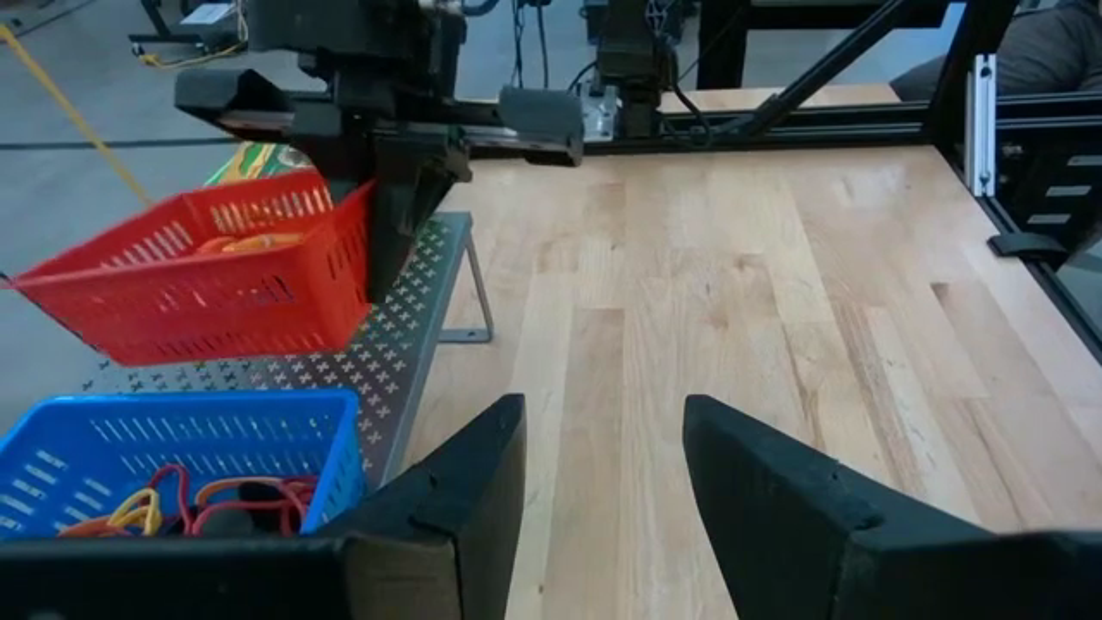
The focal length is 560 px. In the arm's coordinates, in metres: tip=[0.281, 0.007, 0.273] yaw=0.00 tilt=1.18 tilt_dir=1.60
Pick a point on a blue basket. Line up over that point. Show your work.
Blue basket: at (173, 457)
Where the gripper would land: below the image
Gap right in the image ≈ -0.200 m
Gap up in the image ≈ 0.080 m
Image right, in the arm's axes = (cos(yaw), sin(yaw)) = (cos(0.00), sin(0.00)) = (1.000, 0.000)
Image up, in the arm's axes = (-sin(yaw), cos(yaw)) = (0.000, 1.000)
Move = gap right × image right + gap up × image up = -0.200 × (1.000, 0.000) + 0.080 × (0.000, 1.000) = (-0.200, 0.080) m
New position = tip + move = (0.281, 0.007) + (-0.200, 0.080) = (0.081, 0.087) m
Distance to move = √((-0.200)² + 0.080²) = 0.215 m
Lined up to begin with (within 0.02 m)? 0.215 ≥ 0.02, so no
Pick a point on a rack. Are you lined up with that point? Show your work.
Rack: at (405, 328)
Where the gripper would land: below the image
Gap right in the image ≈ -0.113 m
Gap up in the image ≈ 0.179 m
Image right, in the arm's axes = (cos(yaw), sin(yaw)) = (cos(0.00), sin(0.00)) = (1.000, 0.000)
Image up, in the arm's axes = (-sin(yaw), cos(yaw)) = (0.000, 1.000)
Move = gap right × image right + gap up × image up = -0.113 × (1.000, 0.000) + 0.179 × (0.000, 1.000) = (-0.113, 0.179) m
New position = tip + move = (0.281, 0.007) + (-0.113, 0.179) = (0.168, 0.186) m
Distance to move = √((-0.113)² + 0.179²) = 0.212 m
Lined up (within 0.02 m)? 0.212 ≥ 0.02, so no
